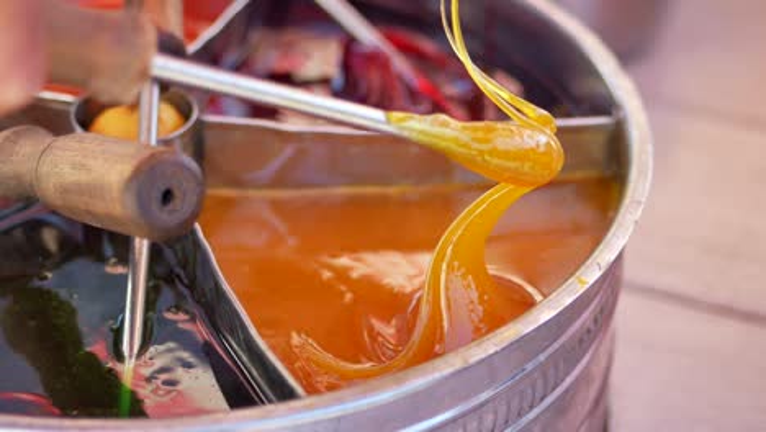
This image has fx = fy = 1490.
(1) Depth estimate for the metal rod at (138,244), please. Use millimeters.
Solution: approximately 585 millimeters
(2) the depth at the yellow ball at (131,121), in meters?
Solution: approximately 0.630 meters
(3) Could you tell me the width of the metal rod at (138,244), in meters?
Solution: approximately 0.006 meters
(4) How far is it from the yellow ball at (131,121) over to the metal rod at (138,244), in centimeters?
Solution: approximately 6.9 centimeters
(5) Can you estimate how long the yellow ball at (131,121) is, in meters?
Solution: approximately 0.040 meters
